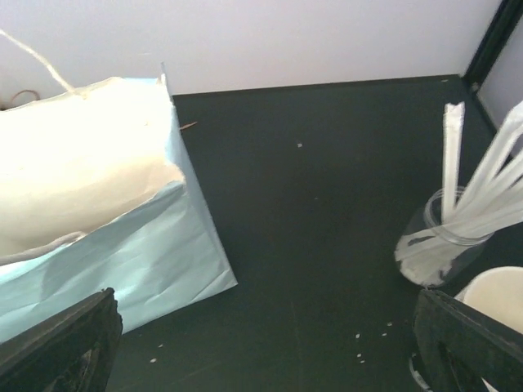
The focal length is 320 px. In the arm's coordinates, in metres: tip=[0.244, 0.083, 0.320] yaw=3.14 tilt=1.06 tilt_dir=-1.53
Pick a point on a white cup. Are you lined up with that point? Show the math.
White cup: pixel (498, 302)
Going straight down, the gripper lands at: (289, 388)
Error right in the image ≈ 0.159 m
Error up in the image ≈ 0.043 m
Image right, in the arm's axes = (cos(yaw), sin(yaw)) = (cos(3.14), sin(3.14)) = (-1.000, 0.002)
Image up, in the arm's axes = (-sin(yaw), cos(yaw)) = (-0.002, -1.000)
Move = error right * image right + error up * image up = 0.159 * (-1.000, 0.002) + 0.043 * (-0.002, -1.000) = (-0.159, -0.043) m
Target = tip + move = (0.244, 0.083) + (-0.159, -0.043) = (0.085, 0.040) m
Distance to move = sqrt((-0.159)^2 + (-0.043)^2) = 0.165 m
Lined up (within 0.02 m)? 0.165 >= 0.02, so no
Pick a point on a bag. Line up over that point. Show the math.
Bag: pixel (106, 237)
Going straight down, the gripper lands at: (289, 388)
Error right in the image ≈ -0.110 m
Error up in the image ≈ 0.070 m
Image right, in the arm's axes = (cos(yaw), sin(yaw)) = (cos(3.14), sin(3.14)) = (-1.000, 0.002)
Image up, in the arm's axes = (-sin(yaw), cos(yaw)) = (-0.002, -1.000)
Move = error right * image right + error up * image up = -0.110 * (-1.000, 0.002) + 0.070 * (-0.002, -1.000) = (0.110, -0.070) m
Target = tip + move = (0.244, 0.083) + (0.110, -0.070) = (0.354, 0.013) m
Distance to move = sqrt(0.110^2 + (-0.070)^2) = 0.130 m
Lined up before the move (within 0.02 m)? 0.130 >= 0.02, so no
